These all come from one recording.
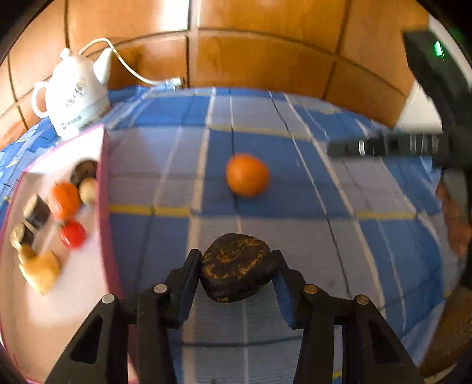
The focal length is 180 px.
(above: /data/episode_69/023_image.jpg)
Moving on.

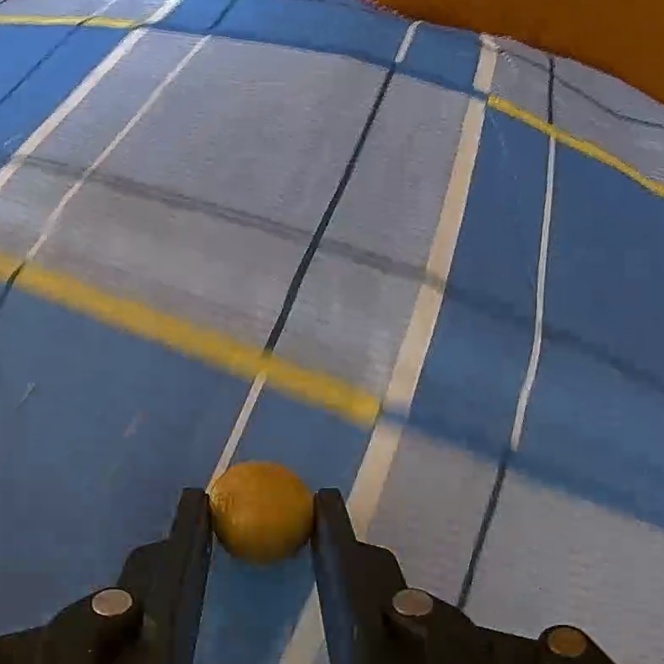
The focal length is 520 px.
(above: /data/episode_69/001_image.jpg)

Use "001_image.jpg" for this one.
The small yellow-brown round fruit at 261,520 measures 2.3 centimeters across.
